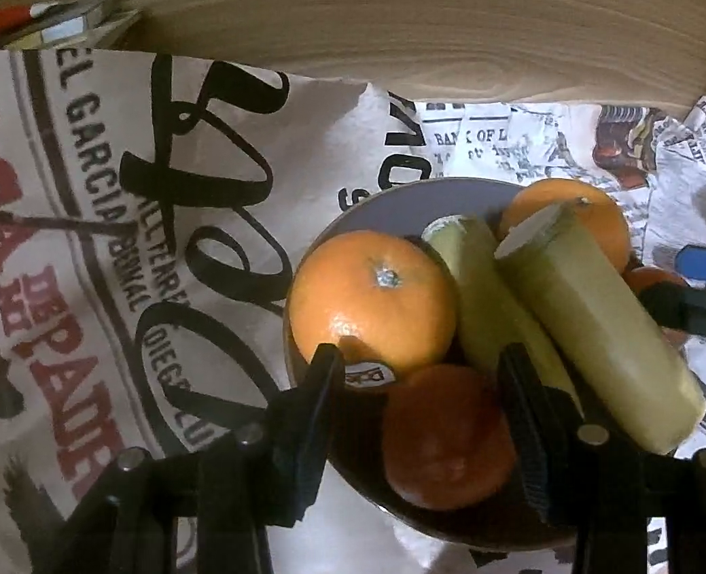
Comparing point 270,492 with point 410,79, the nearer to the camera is point 270,492.
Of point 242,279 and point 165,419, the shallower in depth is point 165,419.
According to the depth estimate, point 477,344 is 15 centimetres from the camera.
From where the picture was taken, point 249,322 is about 20 centimetres away.
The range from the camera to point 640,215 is 26 centimetres.
